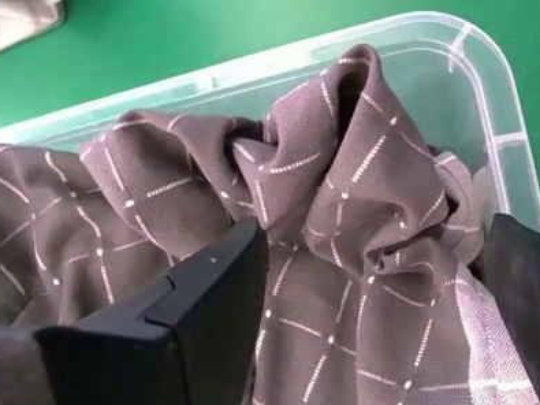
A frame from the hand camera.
<question>How far does the hand have to reach forward to get level with the dark checked towel near (x=345, y=186)?</question>
<answer>about 5.1 centimetres</answer>
<question>How far left or right should I steer the arm to line up with the dark checked towel near (x=345, y=186)?</question>
<answer>0.7 centimetres to the left</answer>
